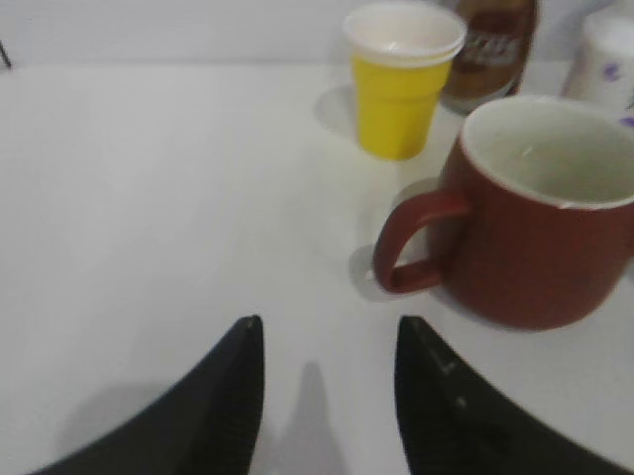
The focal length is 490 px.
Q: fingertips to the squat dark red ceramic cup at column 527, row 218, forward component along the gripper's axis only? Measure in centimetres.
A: 7.7 centimetres more.
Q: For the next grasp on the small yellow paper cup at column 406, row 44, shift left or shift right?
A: For the small yellow paper cup at column 406, row 44, it's right.
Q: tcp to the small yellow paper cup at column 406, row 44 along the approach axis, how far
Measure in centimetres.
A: Around 25.1 centimetres forward.
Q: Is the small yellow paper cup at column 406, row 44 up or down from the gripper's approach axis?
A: For pointing at the small yellow paper cup at column 406, row 44, the required vertical shift in gripper coordinates is up.
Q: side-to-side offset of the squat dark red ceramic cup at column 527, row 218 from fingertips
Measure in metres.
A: 0.077 metres to the right, approximately.
